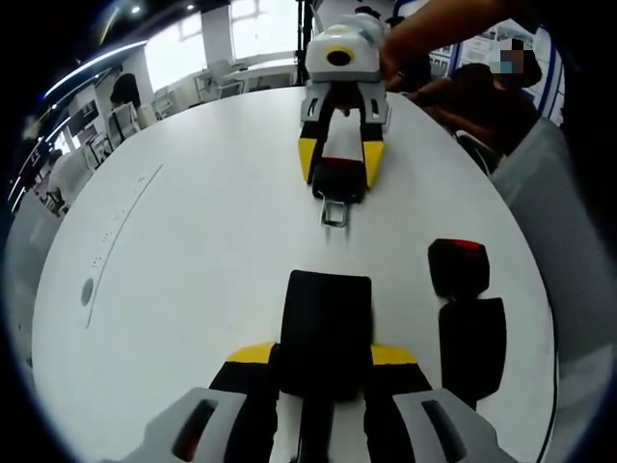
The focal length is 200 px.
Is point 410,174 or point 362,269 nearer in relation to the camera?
point 362,269

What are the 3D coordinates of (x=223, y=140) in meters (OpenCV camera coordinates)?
(-0.165, -0.184, 0.288)

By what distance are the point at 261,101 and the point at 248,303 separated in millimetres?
512

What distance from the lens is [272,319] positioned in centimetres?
13.4

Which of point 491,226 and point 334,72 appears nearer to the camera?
point 334,72

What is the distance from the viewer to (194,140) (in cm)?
30.6

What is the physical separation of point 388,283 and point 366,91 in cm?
20.4

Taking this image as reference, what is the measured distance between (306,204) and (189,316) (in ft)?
0.478

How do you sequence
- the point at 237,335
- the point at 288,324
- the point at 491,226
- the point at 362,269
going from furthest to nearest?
the point at 491,226 → the point at 362,269 → the point at 237,335 → the point at 288,324

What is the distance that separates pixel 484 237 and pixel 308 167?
0.211 metres

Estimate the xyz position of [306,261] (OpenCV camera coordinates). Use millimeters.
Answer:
(-10, 11, 160)

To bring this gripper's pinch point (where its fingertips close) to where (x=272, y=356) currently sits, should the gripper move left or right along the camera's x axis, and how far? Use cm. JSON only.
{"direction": "left", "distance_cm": 2.6}

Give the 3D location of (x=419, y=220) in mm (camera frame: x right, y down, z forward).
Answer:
(100, -27, 185)

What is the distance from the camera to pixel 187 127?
363 millimetres

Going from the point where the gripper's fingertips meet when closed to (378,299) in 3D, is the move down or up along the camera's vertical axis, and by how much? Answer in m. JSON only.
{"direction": "up", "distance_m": 0.020}

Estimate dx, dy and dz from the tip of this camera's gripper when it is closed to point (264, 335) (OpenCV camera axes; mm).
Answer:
(-41, 2, 12)

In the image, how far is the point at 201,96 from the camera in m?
2.890

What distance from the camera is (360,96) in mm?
184

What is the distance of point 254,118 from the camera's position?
1.113 ft

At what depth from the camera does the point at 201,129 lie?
33.6cm

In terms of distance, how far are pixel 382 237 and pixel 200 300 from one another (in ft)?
0.533

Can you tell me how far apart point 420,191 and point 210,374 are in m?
0.268

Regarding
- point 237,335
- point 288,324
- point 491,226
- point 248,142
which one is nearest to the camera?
point 288,324

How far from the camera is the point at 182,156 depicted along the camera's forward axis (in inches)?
10.65

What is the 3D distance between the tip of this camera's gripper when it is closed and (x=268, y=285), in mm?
60

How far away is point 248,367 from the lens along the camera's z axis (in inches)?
2.95

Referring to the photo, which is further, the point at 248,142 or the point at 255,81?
the point at 255,81
